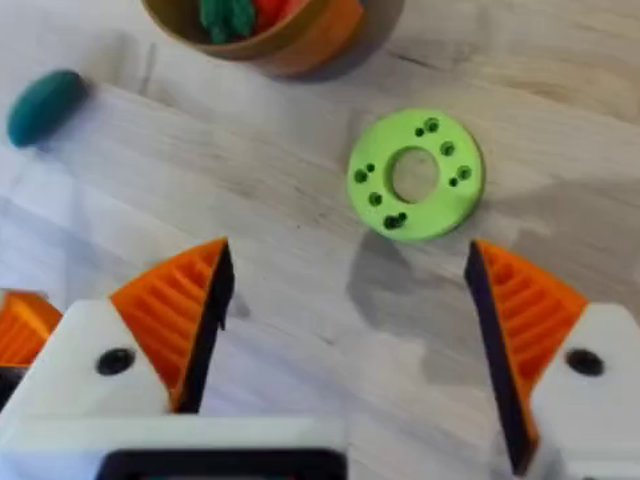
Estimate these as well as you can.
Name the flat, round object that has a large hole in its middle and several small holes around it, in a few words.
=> A lime-green ring
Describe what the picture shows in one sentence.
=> A gripper with orange ribbed fingers is open above a pale wooden surface holding a lime-green ring, a dark green oval object and a bowl with colourful items in it.
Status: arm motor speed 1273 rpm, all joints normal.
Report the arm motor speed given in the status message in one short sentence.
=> The arm motor speed is 1273 rpm.
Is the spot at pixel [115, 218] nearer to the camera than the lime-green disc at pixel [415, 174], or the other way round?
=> The lime-green disc at pixel [415, 174].
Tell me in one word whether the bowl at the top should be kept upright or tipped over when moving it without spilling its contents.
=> Upright
